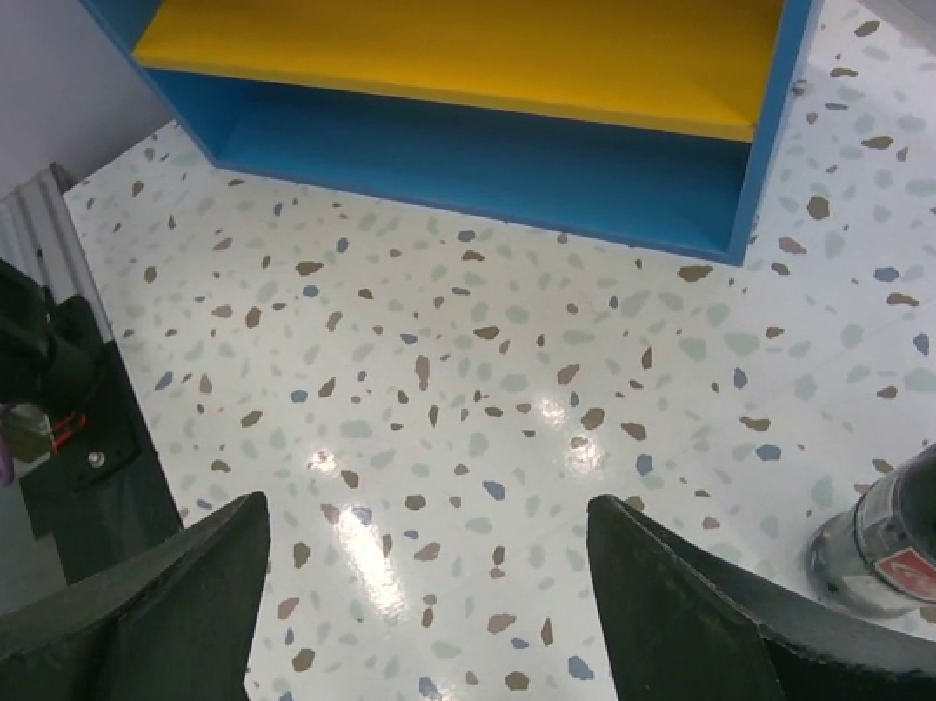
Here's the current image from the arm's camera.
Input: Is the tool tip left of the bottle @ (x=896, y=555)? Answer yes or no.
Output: yes
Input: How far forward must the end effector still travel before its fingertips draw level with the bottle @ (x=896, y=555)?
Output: The bottle @ (x=896, y=555): 2.4 inches.
